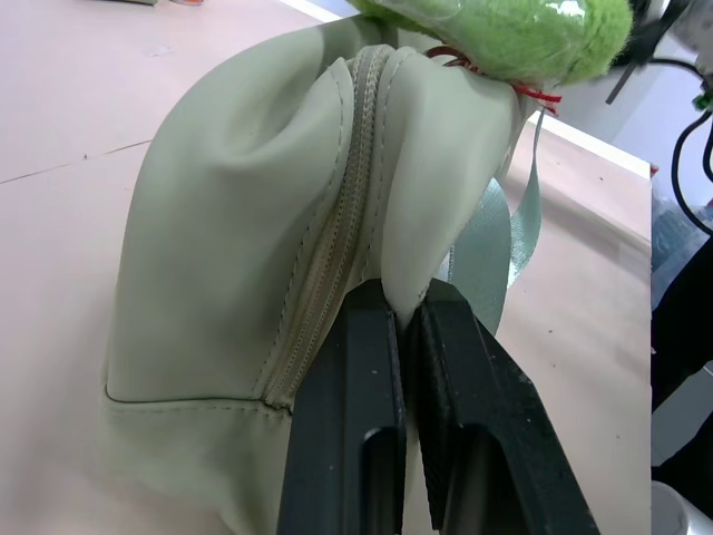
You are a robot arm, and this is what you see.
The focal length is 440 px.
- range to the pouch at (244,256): 3.6 inches
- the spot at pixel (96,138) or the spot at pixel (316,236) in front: the spot at pixel (316,236)
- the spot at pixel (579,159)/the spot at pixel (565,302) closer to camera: the spot at pixel (565,302)
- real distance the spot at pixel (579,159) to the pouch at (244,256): 24.9 inches
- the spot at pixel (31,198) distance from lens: 9.2 inches
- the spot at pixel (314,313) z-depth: 3.9 inches
